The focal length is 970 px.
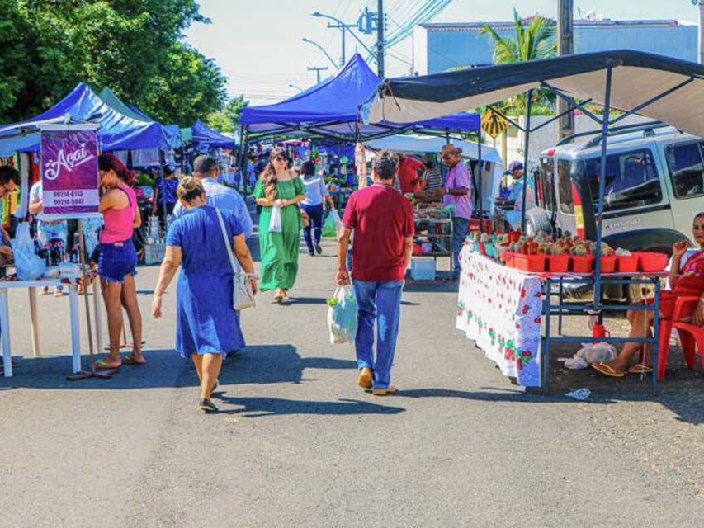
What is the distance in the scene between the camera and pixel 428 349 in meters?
9.40

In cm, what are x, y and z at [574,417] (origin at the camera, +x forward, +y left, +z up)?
(682, -157, -108)

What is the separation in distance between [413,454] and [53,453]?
228 cm

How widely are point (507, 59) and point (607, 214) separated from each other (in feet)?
90.8

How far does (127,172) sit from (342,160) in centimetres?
2766

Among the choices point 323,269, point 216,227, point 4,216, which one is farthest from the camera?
point 323,269

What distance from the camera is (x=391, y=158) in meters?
7.33

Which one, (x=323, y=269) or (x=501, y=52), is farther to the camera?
(x=501, y=52)

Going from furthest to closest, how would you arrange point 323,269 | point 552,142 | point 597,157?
point 552,142 → point 323,269 → point 597,157

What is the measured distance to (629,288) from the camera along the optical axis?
30.0 ft

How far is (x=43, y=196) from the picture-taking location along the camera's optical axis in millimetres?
8200

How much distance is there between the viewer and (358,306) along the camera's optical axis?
753cm

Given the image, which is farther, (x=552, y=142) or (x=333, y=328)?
(x=552, y=142)

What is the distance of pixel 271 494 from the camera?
5.27 metres

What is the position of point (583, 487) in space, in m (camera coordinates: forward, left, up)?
(5.36, -1.28, -1.24)

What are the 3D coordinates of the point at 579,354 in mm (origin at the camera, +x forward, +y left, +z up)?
(8515, -2002, -794)

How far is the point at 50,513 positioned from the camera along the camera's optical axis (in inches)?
197

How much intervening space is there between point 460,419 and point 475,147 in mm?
20408

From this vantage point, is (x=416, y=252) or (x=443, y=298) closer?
(x=443, y=298)

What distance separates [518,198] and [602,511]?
13.0m

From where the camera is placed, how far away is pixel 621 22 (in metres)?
73.7

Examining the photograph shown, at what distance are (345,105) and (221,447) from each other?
1130 cm

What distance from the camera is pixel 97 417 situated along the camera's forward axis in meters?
6.99
